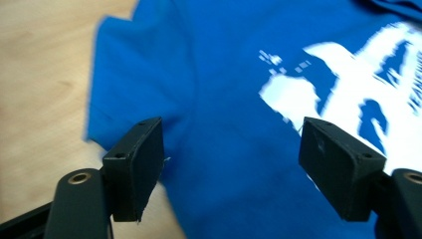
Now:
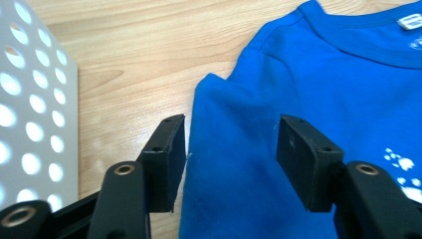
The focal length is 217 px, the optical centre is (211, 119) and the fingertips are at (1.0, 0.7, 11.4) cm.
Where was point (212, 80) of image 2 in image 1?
[112, 23]
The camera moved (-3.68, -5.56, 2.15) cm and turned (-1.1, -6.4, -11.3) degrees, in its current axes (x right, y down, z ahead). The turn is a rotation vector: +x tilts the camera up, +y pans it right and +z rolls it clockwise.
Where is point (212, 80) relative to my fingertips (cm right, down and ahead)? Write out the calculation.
Same point in image 1: (112, 23)
Lens distortion: small
With the camera's turn undone = (112, 23) rotated by (1.1, 6.4, 11.3) degrees = (159, 7)
Parallax in y = 7 - 80 = -73 px
Pixels from centre = 7 - 119 = -112 px
Depth = (focal length * move down - pixels from centre * move ahead) / parallax = (217 * (-5.56) - (-112) * 2.15) / (-73) = (-1206.52 - (-240.8)) / (-73) = -965.72 / (-73) = 13.2 cm
Right of the camera = (x - centre x) * depth / focal length = (212 - 211) * 13.2 / 217 = 0.1 cm
Down from the camera = (y - centre y) * depth / focal length = (80 - 119) * 13.2 / 217 = -2.4 cm
From the fingertips = (right, down, depth) - fingertips = (0.1, -2.4, 13.2) - (1.0, 0.7, 11.4) = (-0.9, -3.1, 1.8) cm
If I closed now, would that point be between the fingertips? no
